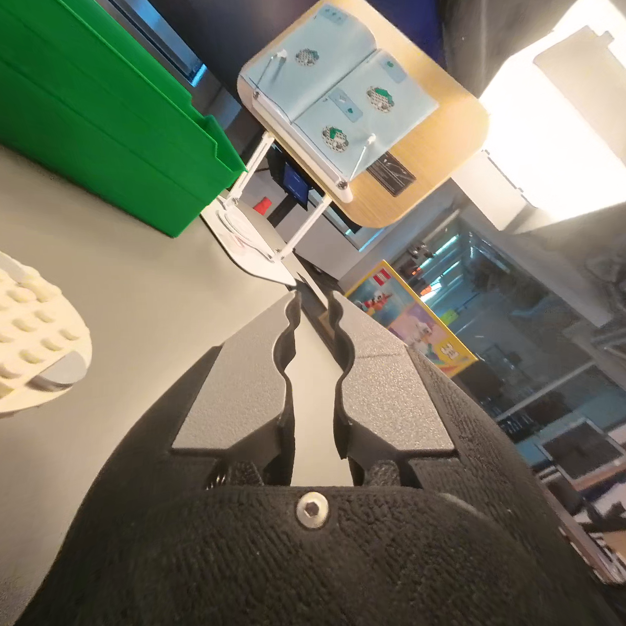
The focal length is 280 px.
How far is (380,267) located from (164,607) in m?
0.421

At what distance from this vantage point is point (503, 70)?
34.0 centimetres

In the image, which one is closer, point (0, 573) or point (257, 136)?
point (0, 573)

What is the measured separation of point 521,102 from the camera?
0.354 metres

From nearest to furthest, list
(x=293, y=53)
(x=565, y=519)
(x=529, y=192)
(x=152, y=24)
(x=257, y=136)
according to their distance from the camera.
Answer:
(x=293, y=53) → (x=529, y=192) → (x=257, y=136) → (x=565, y=519) → (x=152, y=24)

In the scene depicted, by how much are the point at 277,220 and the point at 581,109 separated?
1711 mm

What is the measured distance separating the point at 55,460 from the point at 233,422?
0.088 metres

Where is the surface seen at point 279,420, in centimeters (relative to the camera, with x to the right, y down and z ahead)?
(-0.9, 2.8, 7.0)

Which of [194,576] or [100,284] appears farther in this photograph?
[100,284]

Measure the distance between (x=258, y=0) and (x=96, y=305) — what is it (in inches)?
54.91

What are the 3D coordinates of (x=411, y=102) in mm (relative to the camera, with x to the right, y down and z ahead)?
(137, -293, 392)

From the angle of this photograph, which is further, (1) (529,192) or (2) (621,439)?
(2) (621,439)

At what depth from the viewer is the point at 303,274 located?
621mm

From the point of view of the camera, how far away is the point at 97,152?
0.712ft

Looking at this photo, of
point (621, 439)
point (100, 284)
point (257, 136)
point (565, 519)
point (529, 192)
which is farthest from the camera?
point (621, 439)

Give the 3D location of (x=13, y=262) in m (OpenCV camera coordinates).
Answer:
(-0.097, -0.016, 0.090)

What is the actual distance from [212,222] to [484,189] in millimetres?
539

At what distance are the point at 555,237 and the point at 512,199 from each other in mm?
4389

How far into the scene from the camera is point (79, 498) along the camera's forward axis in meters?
0.101

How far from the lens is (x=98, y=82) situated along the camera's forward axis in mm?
189

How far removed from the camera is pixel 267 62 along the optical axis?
426 millimetres

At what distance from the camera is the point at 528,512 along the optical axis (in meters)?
0.052

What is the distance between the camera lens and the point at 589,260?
11.960ft
